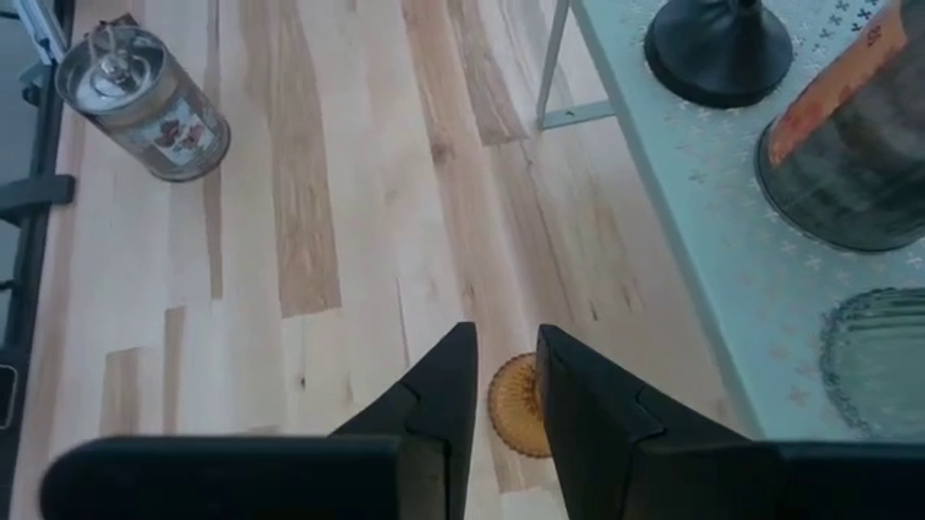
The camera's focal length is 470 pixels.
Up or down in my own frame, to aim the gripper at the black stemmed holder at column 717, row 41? up
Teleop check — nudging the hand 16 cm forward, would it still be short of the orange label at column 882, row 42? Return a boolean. false
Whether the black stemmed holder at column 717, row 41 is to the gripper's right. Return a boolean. true
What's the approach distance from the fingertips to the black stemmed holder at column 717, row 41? 5.5 in
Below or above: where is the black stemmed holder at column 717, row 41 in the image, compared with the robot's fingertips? above
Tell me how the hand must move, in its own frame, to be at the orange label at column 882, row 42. 4.8 in right / 2.7 in up / 2.6 in forward
